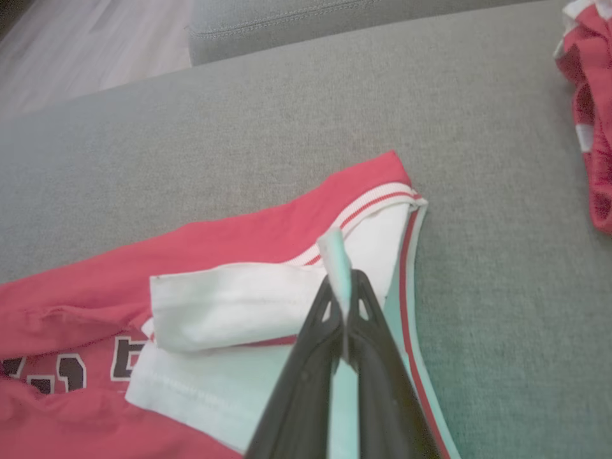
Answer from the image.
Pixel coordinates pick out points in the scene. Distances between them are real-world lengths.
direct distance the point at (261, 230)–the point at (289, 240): 0.023 m
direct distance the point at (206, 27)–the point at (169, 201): 0.356 m
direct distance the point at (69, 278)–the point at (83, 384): 0.070 m
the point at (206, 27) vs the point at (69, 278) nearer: the point at (69, 278)
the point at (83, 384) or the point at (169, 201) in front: the point at (83, 384)
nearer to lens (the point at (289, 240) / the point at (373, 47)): the point at (289, 240)
